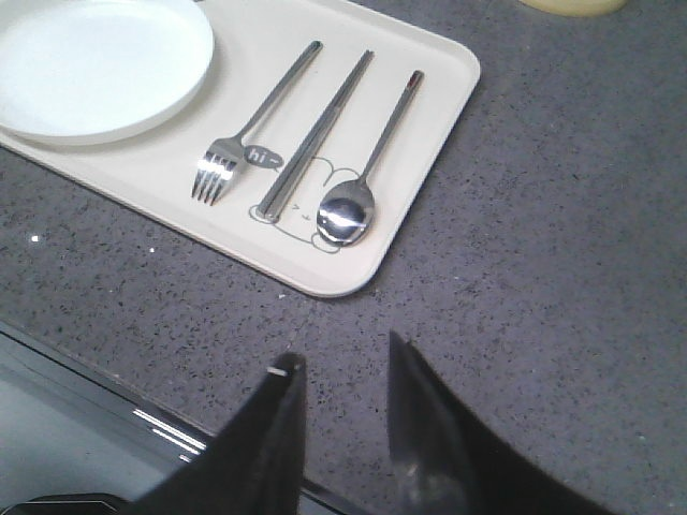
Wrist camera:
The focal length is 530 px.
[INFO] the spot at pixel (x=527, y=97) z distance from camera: 44 cm
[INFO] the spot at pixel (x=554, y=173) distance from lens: 39 cm
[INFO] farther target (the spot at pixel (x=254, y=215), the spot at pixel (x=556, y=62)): the spot at pixel (x=556, y=62)
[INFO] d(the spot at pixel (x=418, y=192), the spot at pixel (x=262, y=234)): 11 cm
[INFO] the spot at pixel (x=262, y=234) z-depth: 35 cm
